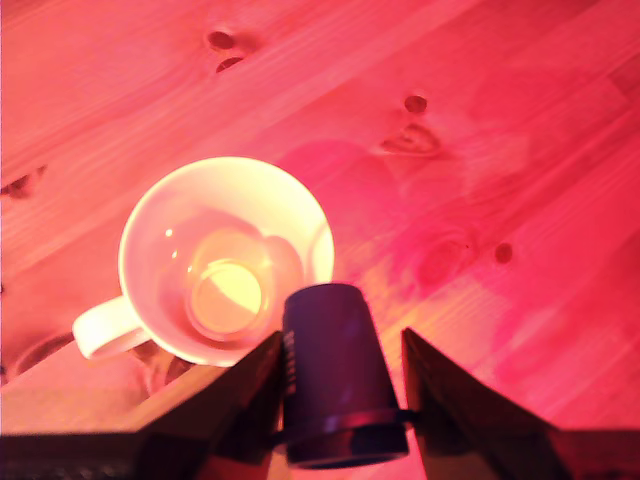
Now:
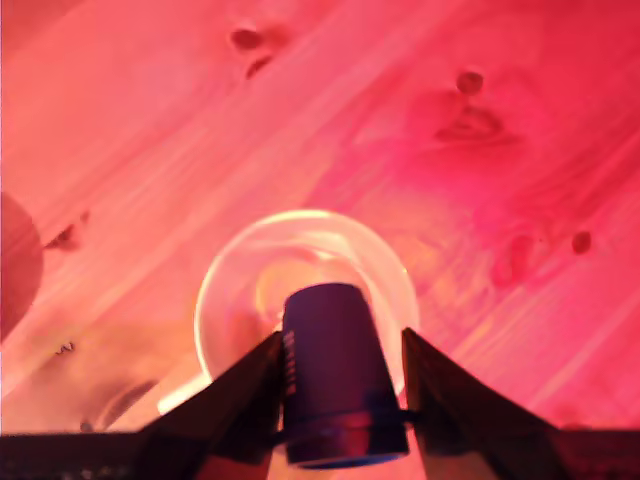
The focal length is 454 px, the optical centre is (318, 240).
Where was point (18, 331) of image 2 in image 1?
out of view
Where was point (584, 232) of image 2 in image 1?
[506, 244]
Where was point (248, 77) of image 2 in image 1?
[218, 71]
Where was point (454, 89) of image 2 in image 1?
[402, 108]
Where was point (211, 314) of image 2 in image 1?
[138, 239]
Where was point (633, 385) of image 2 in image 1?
[545, 393]
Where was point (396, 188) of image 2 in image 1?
[340, 184]
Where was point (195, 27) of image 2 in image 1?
[177, 23]
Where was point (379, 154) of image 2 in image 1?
[328, 152]
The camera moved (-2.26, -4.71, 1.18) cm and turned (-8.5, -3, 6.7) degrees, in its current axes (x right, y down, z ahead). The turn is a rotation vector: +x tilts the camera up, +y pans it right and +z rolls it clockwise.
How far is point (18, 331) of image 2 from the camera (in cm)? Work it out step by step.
Match in image 1: out of view, so can't triangulate
Depth by eye ~ 23.6 cm
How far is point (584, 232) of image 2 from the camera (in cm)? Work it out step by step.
Match in image 1: (506, 244)
Lens distortion: small
Corrected for the turn = (506, 244) rotated by (8.5, 3, -6.7) degrees = (532, 151)
Disparity in y = 151 - 232 = -81 px
Pixels from centre = 151 - 240 = -89 px
Depth = (focal length * move down - pixels from centre * move ahead) / disparity = (454 * (-4.71) - (-89) * 1.18) / (-81) = (-2138.34 - (-105.02)) / (-81) = -2033.32 / (-81) = 25.1 cm
